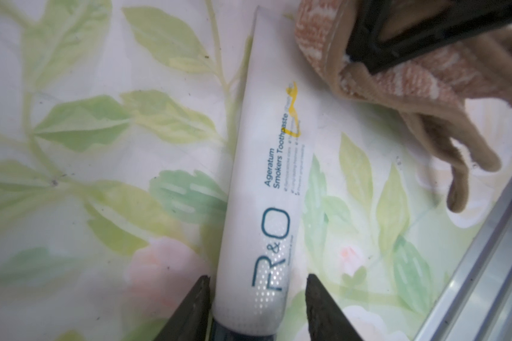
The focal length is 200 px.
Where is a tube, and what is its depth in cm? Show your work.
Position in the image: (280, 105)
Edge pixels: (230, 182), (304, 193)
Apparent span = sqrt((304 - 230)^2 + (193 - 182)^2) = 75 px
Physical span ≈ 3.6 cm
Depth = focal length * physical span / apparent span = 200 * 3.6 / 75 = 9.6 cm
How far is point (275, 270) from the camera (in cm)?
8.3
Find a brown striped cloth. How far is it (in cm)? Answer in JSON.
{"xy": [500, 64], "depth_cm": 7.8}
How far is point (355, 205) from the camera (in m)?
0.118
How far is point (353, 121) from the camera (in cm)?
12.4
